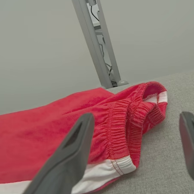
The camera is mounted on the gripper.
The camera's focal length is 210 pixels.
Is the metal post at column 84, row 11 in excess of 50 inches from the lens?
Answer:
no
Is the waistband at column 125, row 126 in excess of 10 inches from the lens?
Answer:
no
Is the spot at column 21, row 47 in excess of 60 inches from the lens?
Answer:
no
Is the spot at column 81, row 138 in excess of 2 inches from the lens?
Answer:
yes
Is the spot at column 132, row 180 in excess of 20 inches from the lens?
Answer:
no
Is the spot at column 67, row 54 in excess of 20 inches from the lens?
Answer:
yes
